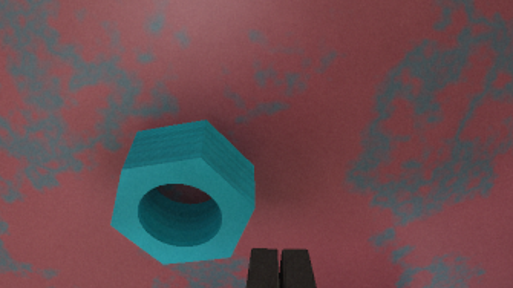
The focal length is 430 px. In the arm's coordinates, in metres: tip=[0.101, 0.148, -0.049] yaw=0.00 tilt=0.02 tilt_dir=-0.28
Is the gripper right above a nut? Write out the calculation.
Nut: at (178, 221)
Spot straight below the gripper: (273, 199)
Error right in the picture ~ -0.031 m
Error up in the picture ~ -0.003 m
Picture right, in the arm's axes = (cos(yaw), sin(yaw)) = (cos(0.00), sin(0.00)) = (1.000, 0.000)
Picture up, in the arm's axes = (-sin(yaw), cos(yaw)) = (0.000, 1.000)
Move = error right * picture right + error up * picture up = -0.031 * (1.000, 0.000) + (-0.003) * (0.000, 1.000) = (-0.031, -0.003) m
Target = tip + move = (0.101, 0.148) + (-0.031, -0.003) = (0.070, 0.145) m
Distance to move = sqrt((-0.031)**2 + (-0.003)**2) = 0.031 m
Lined up (within 0.02 m)? 0.031 >= 0.02, so no
